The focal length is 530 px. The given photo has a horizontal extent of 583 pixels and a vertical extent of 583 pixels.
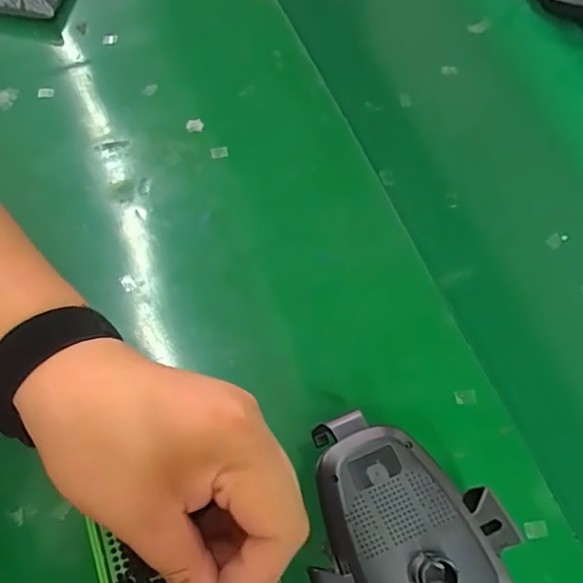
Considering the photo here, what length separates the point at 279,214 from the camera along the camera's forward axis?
39.5 cm

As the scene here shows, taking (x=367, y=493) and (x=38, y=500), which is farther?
(x=38, y=500)

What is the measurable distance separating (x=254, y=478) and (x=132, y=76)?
36.4cm

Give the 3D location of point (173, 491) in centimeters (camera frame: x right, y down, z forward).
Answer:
(-4.5, 7.7, 19.4)

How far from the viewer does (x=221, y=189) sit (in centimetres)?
39.3

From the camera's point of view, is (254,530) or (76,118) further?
(76,118)

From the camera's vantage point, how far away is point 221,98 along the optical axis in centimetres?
42.8

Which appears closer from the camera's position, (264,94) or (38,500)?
(38,500)

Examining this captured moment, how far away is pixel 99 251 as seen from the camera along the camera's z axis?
0.36m

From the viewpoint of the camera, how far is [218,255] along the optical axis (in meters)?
0.37

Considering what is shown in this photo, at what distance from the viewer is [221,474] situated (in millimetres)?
192

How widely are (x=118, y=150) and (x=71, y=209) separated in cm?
6.3

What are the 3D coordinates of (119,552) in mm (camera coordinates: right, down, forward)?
(-94, 143, 271)

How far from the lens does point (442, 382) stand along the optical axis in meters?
0.35

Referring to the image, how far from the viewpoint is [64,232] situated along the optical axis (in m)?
0.36

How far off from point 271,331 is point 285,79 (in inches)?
8.40

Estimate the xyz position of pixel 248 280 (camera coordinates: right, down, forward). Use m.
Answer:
(-0.031, -0.007, 0.367)

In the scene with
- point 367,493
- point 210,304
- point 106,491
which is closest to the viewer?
point 106,491

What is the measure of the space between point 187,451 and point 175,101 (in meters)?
0.32

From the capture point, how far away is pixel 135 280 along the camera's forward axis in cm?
35.7

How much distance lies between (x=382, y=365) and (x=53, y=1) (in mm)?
400

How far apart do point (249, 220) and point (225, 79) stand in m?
0.13

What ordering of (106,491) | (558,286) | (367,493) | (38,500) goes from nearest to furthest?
1. (106,491)
2. (367,493)
3. (38,500)
4. (558,286)
